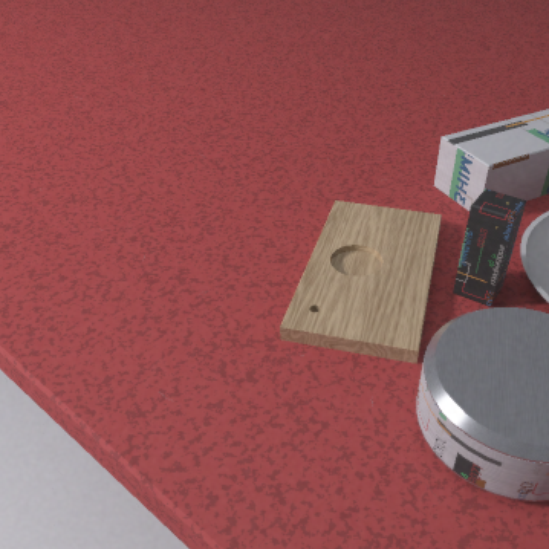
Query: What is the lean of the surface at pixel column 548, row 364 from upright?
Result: 90 degrees.
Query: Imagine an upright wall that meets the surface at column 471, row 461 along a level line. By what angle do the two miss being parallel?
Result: 0 degrees.
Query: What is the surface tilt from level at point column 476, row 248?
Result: 90 degrees.
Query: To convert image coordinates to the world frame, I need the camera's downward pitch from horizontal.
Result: 38 degrees.
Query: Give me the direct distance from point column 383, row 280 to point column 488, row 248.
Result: 59 mm.
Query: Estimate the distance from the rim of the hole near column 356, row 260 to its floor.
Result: 4 mm.
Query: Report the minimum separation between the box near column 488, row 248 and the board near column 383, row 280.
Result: 13 mm.
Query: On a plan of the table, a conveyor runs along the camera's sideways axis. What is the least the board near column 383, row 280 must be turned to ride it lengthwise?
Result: 73 degrees.
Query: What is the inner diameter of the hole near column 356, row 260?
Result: 30 mm.
